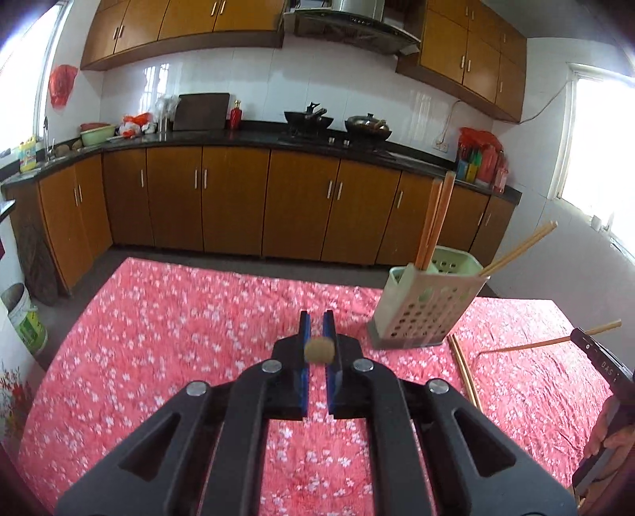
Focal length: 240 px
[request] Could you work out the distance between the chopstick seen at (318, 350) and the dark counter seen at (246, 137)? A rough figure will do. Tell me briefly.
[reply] Approximately 1.4 m.
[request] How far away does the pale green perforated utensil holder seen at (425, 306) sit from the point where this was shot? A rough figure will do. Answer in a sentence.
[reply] Its depth is about 0.3 m.
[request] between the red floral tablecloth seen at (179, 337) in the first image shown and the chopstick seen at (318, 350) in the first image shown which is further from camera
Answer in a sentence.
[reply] The red floral tablecloth is further.
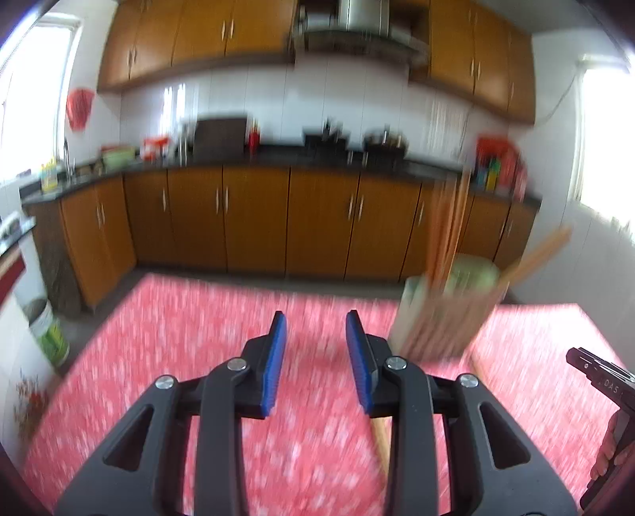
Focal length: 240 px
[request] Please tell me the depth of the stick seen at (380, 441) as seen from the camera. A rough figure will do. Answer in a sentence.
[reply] I'd say 0.2 m.
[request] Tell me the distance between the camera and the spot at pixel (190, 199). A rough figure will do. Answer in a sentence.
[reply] Its depth is about 1.3 m.
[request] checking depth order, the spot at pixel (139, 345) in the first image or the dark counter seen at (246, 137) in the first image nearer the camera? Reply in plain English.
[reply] The spot at pixel (139, 345) in the first image, I think.
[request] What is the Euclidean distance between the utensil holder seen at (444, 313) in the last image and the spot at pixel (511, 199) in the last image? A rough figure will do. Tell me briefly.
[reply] Estimated: 1.7 m.
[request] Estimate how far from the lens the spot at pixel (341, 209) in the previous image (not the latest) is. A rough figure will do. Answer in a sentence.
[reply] The spot at pixel (341, 209) in the previous image (not the latest) sits about 1.4 m away.
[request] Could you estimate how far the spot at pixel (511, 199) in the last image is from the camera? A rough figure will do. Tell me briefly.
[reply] Around 1.3 m.
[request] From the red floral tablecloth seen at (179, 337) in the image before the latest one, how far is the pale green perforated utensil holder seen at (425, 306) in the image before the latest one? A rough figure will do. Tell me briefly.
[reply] ~0.3 m
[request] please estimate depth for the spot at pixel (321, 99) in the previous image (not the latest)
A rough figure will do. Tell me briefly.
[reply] Somewhere near 1.5 m.
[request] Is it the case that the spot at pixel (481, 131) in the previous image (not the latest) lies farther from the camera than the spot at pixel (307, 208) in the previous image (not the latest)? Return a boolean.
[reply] true
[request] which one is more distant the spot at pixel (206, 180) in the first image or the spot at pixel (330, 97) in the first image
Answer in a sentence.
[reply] The spot at pixel (330, 97) in the first image lies farther out.
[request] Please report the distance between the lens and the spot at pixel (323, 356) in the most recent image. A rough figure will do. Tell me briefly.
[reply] Around 0.3 m.
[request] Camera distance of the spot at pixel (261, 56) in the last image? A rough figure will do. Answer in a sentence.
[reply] The camera is 1.1 m from the spot at pixel (261, 56) in the last image.
